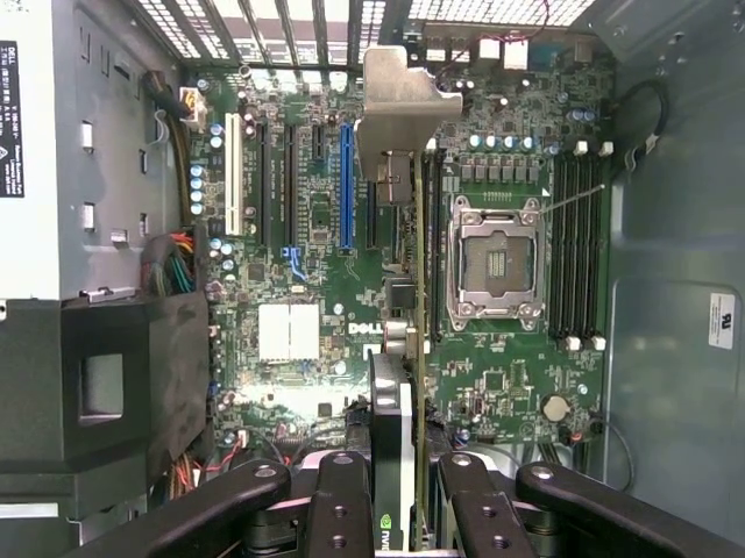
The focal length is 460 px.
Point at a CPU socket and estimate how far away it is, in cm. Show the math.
Pixel: (495, 244)
Opposite edges: (495, 209), (495, 317)
Size in pixels = 317 - 209 = 108 px
Actual size ~ 8.3 cm
Depth = focal length * actual size / size in pixels = 460 * 8.3 / 108 = 35.4 cm
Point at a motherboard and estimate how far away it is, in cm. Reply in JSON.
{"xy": [306, 249], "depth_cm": 34.4}
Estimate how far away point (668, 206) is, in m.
0.296
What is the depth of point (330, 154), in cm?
34.1
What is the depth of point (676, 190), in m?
0.287
